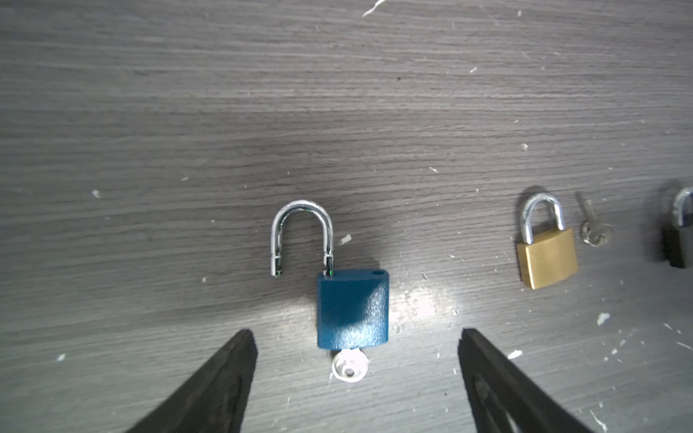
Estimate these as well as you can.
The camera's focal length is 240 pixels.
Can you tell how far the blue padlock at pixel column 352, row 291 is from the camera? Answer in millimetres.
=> Its depth is about 121 millimetres.
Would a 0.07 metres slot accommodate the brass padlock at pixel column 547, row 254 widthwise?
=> yes
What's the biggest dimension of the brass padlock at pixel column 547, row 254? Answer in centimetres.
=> close to 5.3 centimetres
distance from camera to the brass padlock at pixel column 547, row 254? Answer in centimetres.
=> I'd estimate 14.6 centimetres.
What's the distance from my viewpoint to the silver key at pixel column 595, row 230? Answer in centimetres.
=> 16.0 centimetres.
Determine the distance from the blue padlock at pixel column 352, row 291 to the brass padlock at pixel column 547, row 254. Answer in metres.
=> Around 0.120 metres, point to point.
